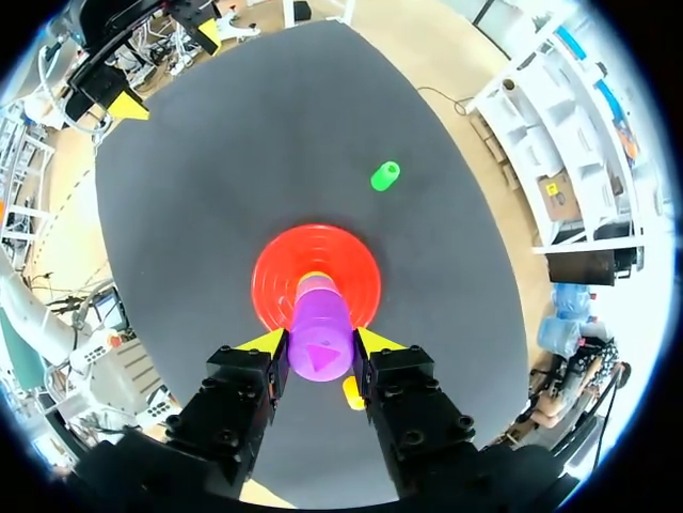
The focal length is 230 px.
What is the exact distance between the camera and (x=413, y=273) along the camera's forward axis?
12.33 inches

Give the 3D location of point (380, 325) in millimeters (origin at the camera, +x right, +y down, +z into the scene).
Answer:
(75, 109, 306)

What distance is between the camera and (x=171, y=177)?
0.293 metres

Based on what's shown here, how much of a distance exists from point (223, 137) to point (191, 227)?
0.496 ft

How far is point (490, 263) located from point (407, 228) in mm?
179

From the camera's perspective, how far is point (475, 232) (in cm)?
32.3

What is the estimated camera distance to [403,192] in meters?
0.318

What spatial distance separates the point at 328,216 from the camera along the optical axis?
12.14 inches

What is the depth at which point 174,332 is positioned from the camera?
11.13 inches

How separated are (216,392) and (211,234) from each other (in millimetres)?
276

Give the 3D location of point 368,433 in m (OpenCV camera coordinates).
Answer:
(0.071, 0.322, 0.295)

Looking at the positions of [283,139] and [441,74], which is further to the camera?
[441,74]

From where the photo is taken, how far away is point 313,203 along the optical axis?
30.8 centimetres

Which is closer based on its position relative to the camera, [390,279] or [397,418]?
[397,418]

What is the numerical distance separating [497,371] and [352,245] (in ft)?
1.347

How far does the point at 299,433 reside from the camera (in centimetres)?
28.8

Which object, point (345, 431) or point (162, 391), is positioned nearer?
point (345, 431)

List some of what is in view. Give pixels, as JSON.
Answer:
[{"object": "purple cylinder", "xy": [319, 332]}]
